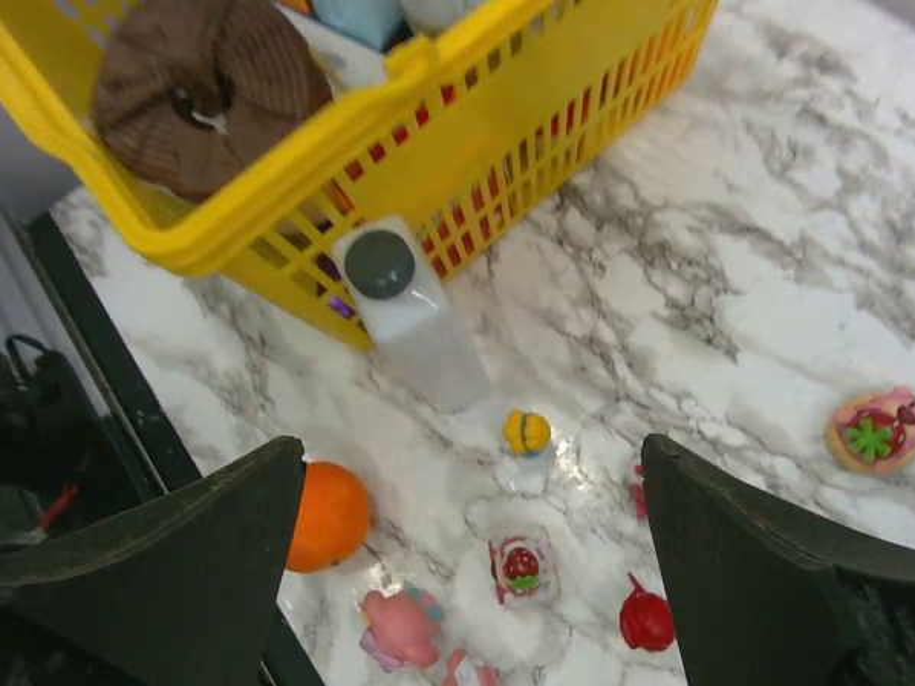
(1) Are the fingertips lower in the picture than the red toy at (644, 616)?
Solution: No.
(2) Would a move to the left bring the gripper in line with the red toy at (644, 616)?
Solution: No.
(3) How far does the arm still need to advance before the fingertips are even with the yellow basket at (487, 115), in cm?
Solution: 25.8 cm.
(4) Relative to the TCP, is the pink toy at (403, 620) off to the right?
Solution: No.
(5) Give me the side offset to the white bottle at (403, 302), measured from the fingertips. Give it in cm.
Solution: Left by 4.0 cm.
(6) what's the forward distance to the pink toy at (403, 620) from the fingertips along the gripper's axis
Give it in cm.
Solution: 4.2 cm.
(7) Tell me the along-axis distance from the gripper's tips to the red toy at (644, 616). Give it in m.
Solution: 0.037 m.
